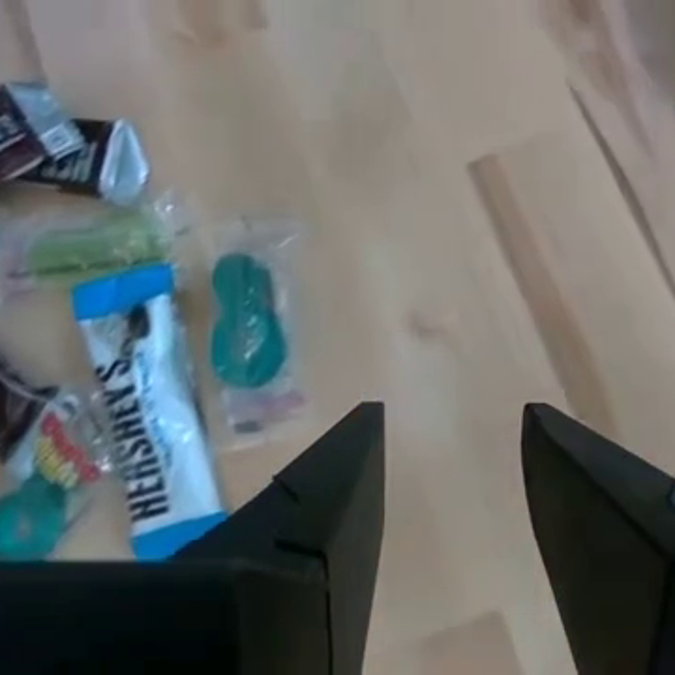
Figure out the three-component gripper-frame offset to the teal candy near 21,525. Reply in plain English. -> To bring the fingertips to the teal candy near 21,525, the gripper must move 13.2 cm to the left, 6.6 cm down and 5.9 cm forward.
